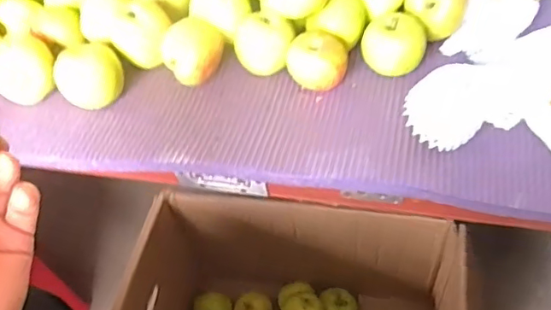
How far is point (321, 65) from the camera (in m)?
0.51
